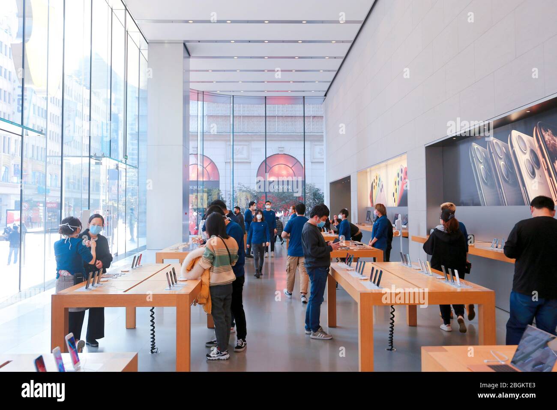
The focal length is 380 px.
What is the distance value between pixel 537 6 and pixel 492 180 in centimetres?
251

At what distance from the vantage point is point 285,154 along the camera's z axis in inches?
756

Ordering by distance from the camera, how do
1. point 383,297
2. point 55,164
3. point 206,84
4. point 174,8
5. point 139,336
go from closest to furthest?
point 383,297 → point 139,336 → point 55,164 → point 174,8 → point 206,84

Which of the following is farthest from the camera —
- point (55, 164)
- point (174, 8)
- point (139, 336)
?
point (174, 8)

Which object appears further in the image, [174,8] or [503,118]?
[174,8]

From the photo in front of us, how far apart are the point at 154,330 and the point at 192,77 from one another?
13.5 metres

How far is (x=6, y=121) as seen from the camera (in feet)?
18.4

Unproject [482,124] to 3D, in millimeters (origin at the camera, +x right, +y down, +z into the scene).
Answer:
(2924, -1159, 5426)

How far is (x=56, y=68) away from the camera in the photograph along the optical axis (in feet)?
24.1

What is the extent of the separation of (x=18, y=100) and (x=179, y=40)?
7.19m

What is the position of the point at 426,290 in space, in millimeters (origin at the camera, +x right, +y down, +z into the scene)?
(1317, 762, 3354)

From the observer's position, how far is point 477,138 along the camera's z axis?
6227 millimetres

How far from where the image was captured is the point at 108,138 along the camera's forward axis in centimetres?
1008

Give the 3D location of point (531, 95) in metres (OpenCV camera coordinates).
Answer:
(2.90, -1.26, 4.34)

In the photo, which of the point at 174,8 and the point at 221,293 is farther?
the point at 174,8

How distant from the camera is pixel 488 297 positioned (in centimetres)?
332

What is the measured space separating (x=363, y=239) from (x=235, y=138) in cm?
891

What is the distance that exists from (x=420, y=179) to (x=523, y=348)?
604 centimetres

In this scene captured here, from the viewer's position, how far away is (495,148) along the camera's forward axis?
578 cm

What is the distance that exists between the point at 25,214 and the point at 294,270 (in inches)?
183

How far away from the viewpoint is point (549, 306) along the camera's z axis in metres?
3.00

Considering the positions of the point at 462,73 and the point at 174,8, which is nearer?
the point at 462,73

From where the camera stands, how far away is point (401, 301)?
3318mm
